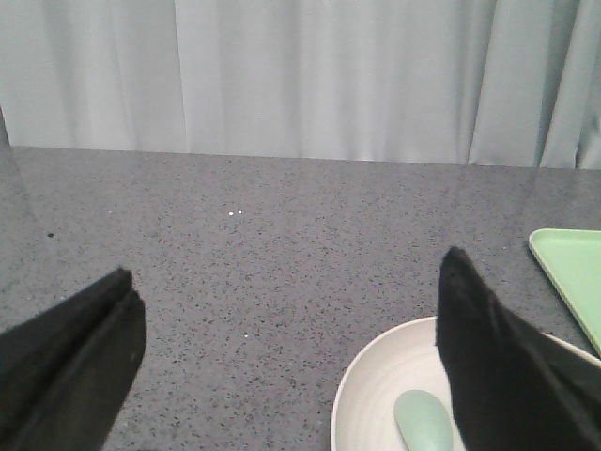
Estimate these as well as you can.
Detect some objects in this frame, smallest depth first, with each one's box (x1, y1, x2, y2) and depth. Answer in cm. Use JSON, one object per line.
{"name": "light green object", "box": [393, 390, 453, 451], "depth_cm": 31.6}
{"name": "white plate", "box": [331, 317, 452, 451], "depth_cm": 36.4}
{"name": "green tray", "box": [529, 228, 601, 355], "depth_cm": 49.7}
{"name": "white curtain", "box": [0, 0, 601, 168], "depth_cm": 66.2}

